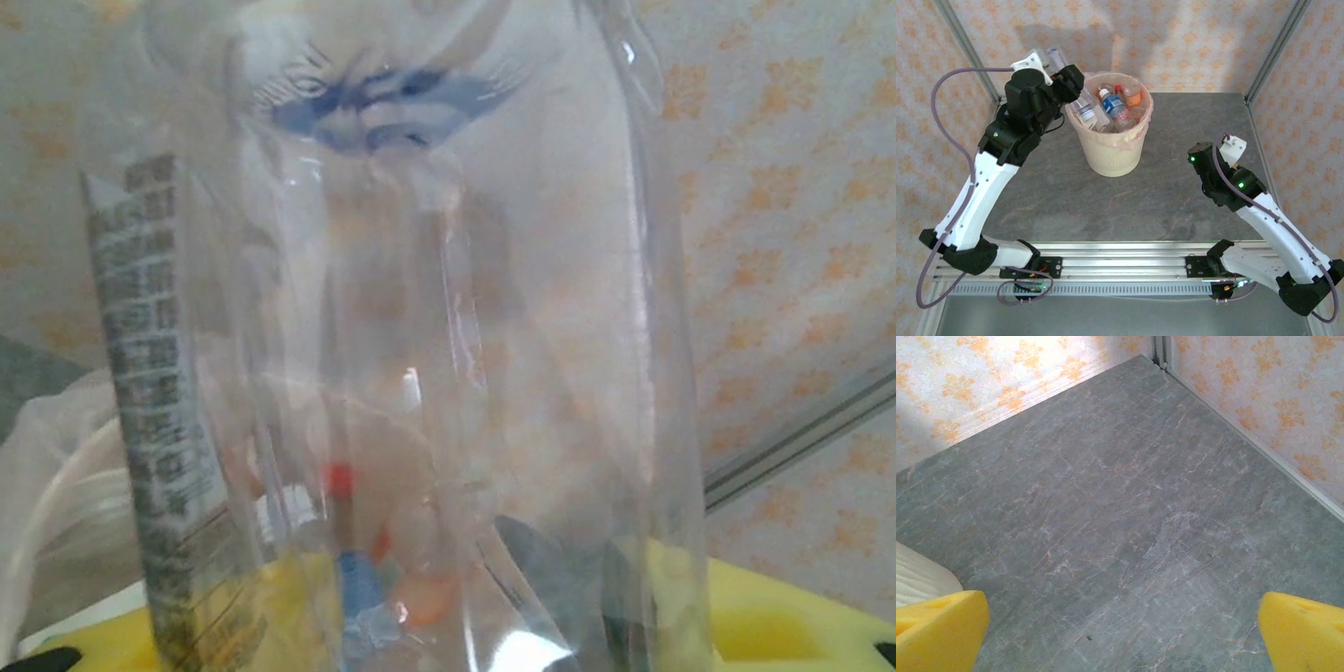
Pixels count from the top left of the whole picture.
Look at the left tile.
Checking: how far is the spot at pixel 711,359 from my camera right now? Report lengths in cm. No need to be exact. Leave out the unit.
72

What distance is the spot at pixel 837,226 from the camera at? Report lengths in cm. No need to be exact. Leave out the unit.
61

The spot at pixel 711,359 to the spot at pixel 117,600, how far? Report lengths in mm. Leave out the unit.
638

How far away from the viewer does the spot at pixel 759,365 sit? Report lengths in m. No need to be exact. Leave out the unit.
0.74

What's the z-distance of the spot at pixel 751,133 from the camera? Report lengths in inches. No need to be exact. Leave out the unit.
21

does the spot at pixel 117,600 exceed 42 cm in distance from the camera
no

